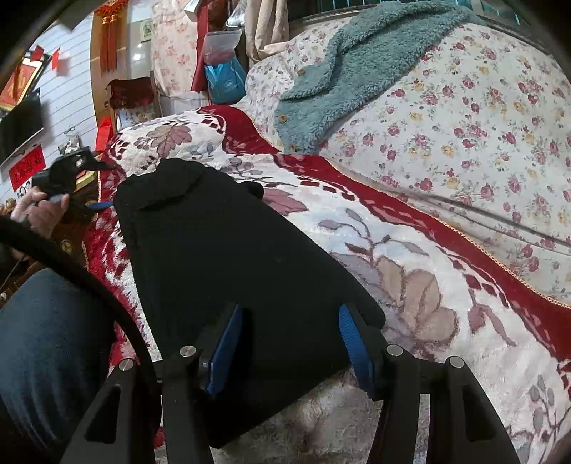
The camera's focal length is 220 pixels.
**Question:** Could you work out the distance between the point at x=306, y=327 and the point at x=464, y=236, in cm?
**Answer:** Roughly 33.3cm in a straight line.

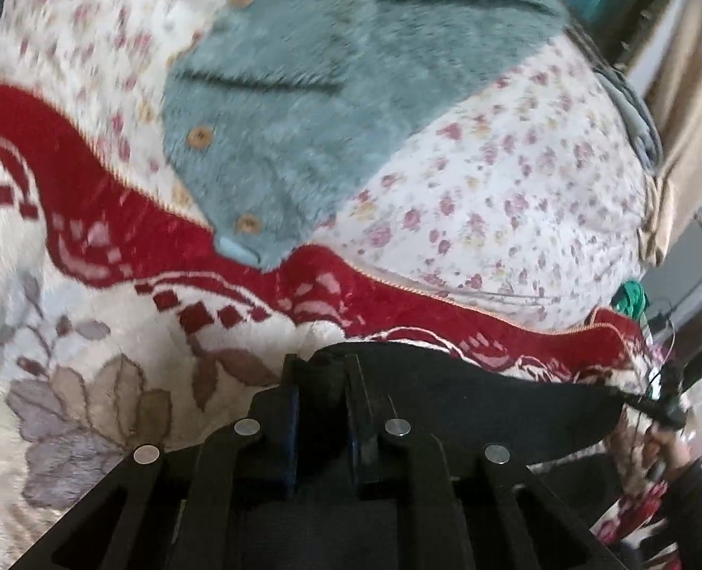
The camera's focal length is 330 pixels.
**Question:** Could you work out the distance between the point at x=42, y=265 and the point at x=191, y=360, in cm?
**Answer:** Roughly 16.2cm in a straight line.

